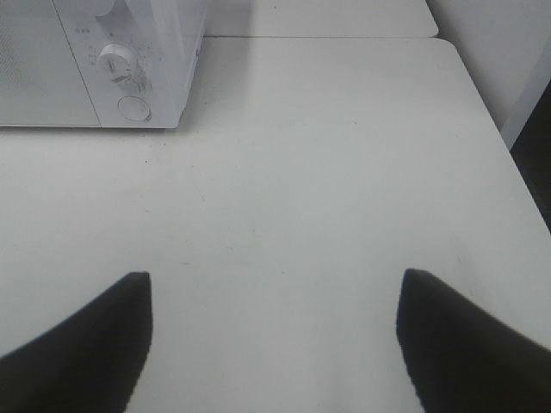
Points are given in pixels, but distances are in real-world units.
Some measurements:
1. Distance, point (345, 83) to point (335, 109)?
2.5 inches
2. Who's closer to the camera, point (398, 259) or point (335, 109)?
Point (398, 259)
3. Less than 20 inches from the camera: is that where point (447, 66) is? Write 1 for yes and 0 for no.
0
4. What distance is point (479, 155) from the camera at?
20.5 inches
5. Say how far point (447, 66) is from point (140, 251).
20.1 inches
6. Can you tell me which is farther away, point (345, 83) or point (140, 251)?
Point (345, 83)
